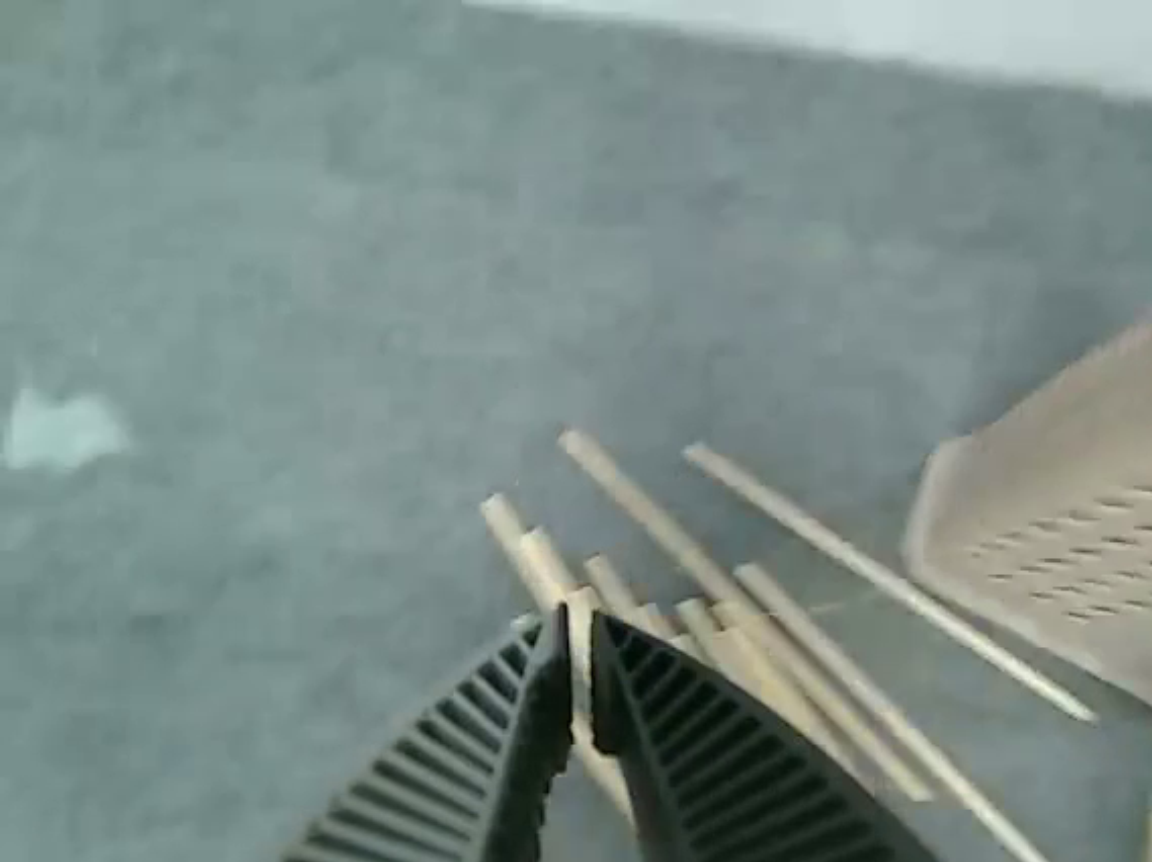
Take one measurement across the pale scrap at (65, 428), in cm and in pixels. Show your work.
Physical span ≈ 2.3 cm
Opposite edges: (64, 473), (67, 398)
Span in the image = √((67 − 64)² + (473 − 398)²) = 75 px
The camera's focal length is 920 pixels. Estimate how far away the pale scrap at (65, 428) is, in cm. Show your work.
Distance from the camera = focal length × physical span / span in the image = 920 × 2.3 / 75 = 28.2 cm
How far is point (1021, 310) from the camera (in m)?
0.353
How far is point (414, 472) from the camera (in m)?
0.302
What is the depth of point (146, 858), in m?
0.271
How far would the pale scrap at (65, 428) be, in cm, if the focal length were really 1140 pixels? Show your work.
Distance from the camera = focal length × physical span / span in the image = 1140 × 2.3 / 75 = 35.0 cm
